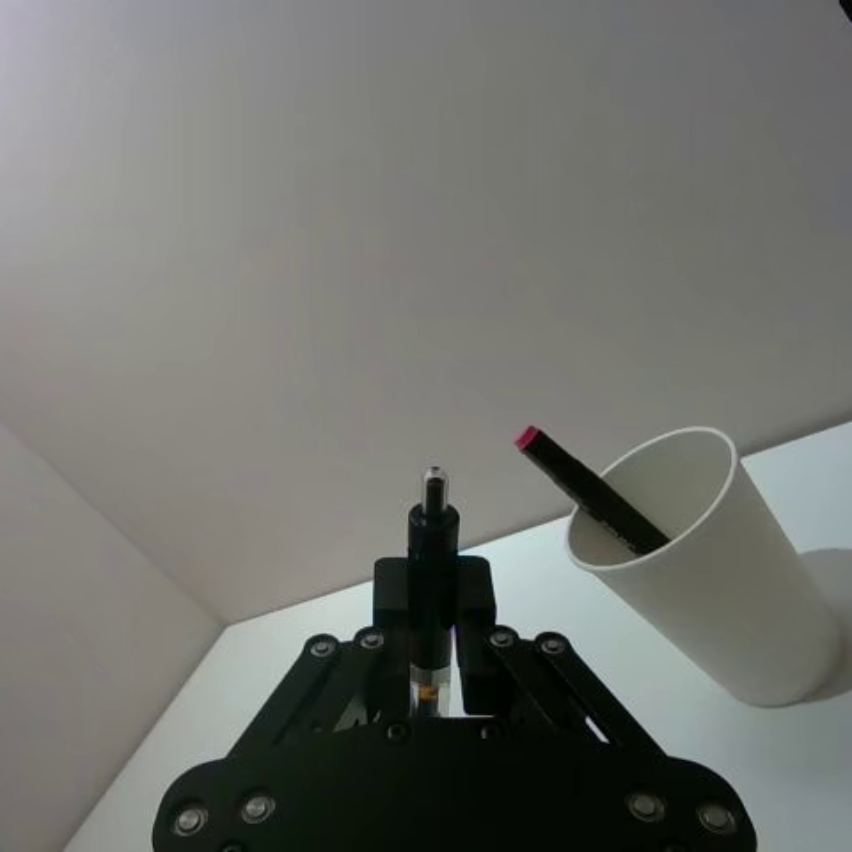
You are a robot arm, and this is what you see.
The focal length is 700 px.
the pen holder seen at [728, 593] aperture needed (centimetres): 7
